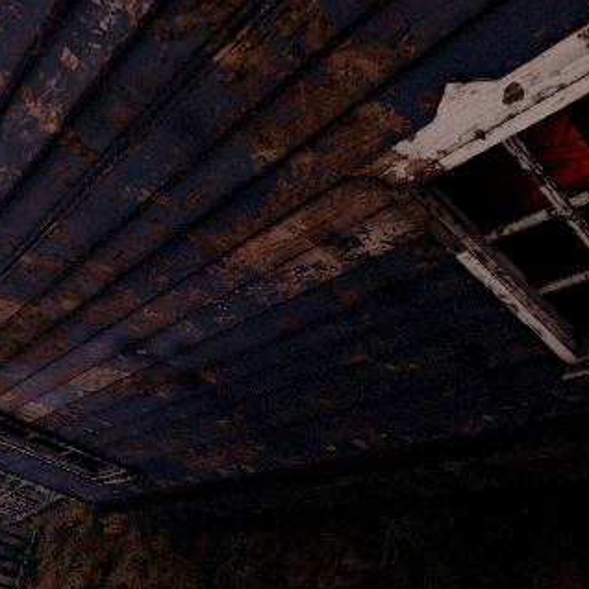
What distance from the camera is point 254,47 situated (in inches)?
80.2

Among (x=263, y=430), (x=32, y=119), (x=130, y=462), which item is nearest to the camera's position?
(x=32, y=119)

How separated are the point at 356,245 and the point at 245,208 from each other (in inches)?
20.6

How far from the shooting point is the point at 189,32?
2090 mm

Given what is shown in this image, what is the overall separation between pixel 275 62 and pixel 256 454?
3.94 metres

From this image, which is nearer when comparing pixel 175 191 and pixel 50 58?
pixel 50 58

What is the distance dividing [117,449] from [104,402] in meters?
1.20

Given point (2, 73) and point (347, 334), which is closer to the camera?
point (2, 73)

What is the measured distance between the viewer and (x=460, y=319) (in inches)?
115

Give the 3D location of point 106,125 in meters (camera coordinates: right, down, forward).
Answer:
(-0.74, -0.68, 2.55)

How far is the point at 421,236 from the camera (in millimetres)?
2544

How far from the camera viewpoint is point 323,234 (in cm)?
269

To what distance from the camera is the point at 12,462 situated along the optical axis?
753cm

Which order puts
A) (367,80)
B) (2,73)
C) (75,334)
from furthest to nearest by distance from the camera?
1. (75,334)
2. (2,73)
3. (367,80)

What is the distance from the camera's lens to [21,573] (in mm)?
12315

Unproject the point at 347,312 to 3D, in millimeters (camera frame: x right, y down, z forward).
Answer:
(300, 99, 3160)

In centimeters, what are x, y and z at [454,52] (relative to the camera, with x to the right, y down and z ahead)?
(51, -76, 186)

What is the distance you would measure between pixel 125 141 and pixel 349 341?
158cm

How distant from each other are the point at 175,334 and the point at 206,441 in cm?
181

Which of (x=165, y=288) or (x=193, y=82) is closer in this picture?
(x=193, y=82)

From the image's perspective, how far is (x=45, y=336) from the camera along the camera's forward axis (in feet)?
14.3

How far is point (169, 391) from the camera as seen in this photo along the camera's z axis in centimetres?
462

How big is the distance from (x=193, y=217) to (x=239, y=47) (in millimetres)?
960
